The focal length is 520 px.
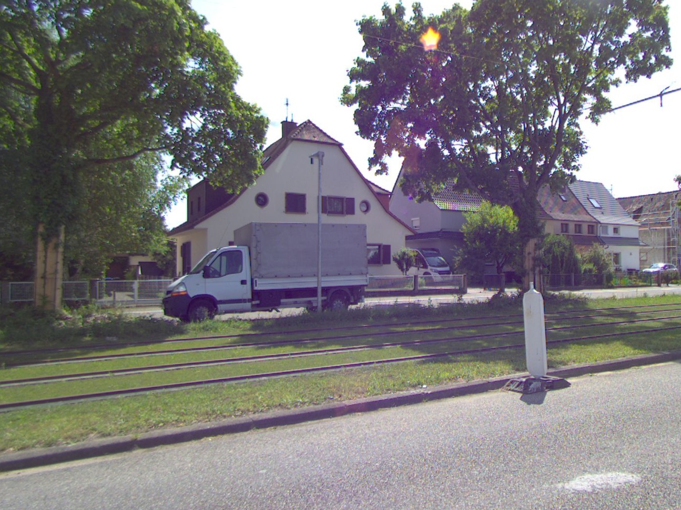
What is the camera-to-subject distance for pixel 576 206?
4954 centimetres

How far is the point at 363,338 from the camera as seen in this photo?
1062cm

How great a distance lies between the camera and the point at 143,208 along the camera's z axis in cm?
2153

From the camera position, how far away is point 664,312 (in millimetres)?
14434

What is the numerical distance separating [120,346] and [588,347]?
27.6 ft

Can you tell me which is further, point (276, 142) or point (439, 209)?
point (439, 209)

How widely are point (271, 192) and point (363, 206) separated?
647 centimetres

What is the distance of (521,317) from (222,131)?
407 inches

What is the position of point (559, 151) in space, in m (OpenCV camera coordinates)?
(9.50, -4.35, 21.62)

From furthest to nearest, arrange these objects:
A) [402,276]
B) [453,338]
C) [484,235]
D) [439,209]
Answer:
[439,209] > [484,235] > [402,276] > [453,338]

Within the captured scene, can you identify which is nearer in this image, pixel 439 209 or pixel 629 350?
pixel 629 350

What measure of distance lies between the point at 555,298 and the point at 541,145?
8733mm

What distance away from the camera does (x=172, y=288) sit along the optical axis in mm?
14495

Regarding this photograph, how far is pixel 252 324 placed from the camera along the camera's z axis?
43.0 ft

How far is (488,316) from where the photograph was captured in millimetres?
14156

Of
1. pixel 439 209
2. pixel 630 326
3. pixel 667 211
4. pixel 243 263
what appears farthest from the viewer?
pixel 667 211

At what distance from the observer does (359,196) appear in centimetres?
3253

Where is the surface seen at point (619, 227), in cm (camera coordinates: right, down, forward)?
(2858, -267, 5029)

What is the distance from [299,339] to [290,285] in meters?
5.01

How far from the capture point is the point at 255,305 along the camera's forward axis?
15.7 m

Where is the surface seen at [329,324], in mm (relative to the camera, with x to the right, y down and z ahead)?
(-244, 1651, 12851)

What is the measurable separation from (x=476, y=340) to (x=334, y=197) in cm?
2271

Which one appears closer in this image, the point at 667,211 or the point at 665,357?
the point at 665,357
